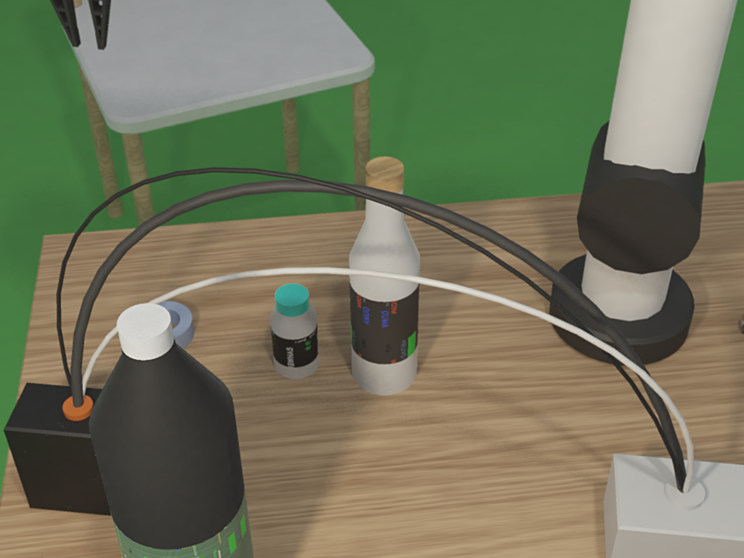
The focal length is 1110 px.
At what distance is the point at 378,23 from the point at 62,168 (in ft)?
3.021

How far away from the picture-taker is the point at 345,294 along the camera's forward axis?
110.6cm

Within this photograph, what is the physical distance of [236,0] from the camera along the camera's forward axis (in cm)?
193.0

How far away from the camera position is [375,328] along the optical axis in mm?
949

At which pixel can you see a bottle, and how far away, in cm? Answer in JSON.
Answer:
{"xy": [168, 448], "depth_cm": 64.2}

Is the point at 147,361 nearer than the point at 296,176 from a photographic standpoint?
Yes

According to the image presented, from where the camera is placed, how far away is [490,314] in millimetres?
1082

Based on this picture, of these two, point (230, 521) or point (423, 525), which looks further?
point (423, 525)

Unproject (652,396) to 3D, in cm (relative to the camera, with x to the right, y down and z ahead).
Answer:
(20.4, 8.5, 80.4)

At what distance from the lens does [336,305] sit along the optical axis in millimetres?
1094

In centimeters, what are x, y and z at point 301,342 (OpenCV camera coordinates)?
(-6.3, 5.7, 98.9)

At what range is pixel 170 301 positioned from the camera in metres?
1.071

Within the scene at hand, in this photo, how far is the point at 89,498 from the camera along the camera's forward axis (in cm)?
89.0

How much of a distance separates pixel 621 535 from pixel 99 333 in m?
0.530

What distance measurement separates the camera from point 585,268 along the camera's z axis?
1.041 metres

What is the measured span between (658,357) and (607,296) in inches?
2.98

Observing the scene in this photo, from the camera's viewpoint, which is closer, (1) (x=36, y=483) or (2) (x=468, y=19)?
(1) (x=36, y=483)

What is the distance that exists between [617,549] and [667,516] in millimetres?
46
